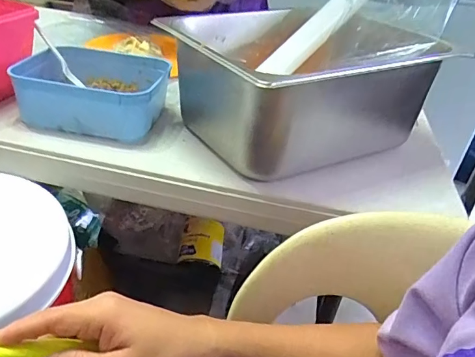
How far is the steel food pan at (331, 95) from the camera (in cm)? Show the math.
Endpoints: (179, 75), (473, 55)
Real size ≈ 39.2 cm
Size in pixels = √((473 - 179)² + (75 - 55)²) = 295 px
Focal length ≈ 440 px
Distance = focal length · real size / size in pixels = 440 · 39.2 / 295 = 58.5 cm
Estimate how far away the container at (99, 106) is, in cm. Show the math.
Endpoints: (7, 73), (166, 97)
Real size ≈ 22.5 cm
Size in pixels = √((166 - 7)² + (97 - 73)²) = 161 px
Distance = focal length · real size / size in pixels = 440 · 22.5 / 161 = 61.5 cm
